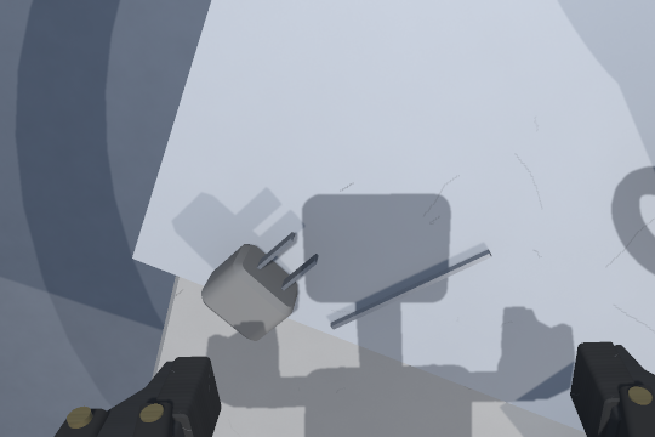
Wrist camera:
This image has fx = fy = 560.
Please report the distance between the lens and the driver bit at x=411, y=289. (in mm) 231
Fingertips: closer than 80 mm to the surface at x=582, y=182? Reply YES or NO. NO.
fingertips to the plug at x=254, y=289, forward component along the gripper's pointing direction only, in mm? 70
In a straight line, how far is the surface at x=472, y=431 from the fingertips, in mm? 155
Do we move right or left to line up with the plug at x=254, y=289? left
